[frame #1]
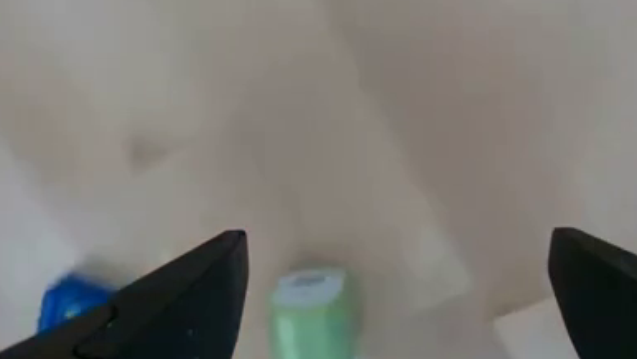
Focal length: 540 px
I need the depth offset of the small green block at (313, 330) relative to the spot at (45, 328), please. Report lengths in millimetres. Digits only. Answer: -43
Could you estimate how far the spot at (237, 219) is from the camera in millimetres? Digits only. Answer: 210
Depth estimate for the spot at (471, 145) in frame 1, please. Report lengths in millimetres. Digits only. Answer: 181
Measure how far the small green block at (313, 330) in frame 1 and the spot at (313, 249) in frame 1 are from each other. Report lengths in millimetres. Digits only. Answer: 32
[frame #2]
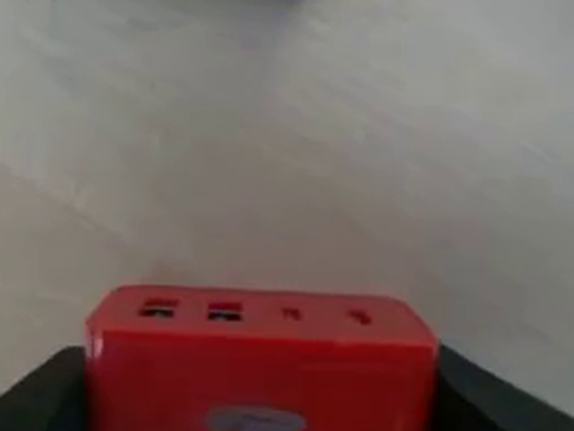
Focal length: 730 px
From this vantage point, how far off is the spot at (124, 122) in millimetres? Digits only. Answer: 111
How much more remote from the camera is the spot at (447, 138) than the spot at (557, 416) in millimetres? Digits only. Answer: 29
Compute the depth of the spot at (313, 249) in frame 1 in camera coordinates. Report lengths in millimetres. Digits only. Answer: 207
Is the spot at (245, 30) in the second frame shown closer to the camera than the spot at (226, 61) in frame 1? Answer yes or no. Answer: Yes.
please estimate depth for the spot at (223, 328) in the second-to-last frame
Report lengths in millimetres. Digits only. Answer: 94
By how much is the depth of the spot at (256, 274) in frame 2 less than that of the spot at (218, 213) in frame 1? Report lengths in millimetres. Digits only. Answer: 96
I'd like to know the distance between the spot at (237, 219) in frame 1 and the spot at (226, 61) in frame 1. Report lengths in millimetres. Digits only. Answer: 60
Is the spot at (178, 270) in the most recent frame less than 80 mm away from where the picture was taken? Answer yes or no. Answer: No.
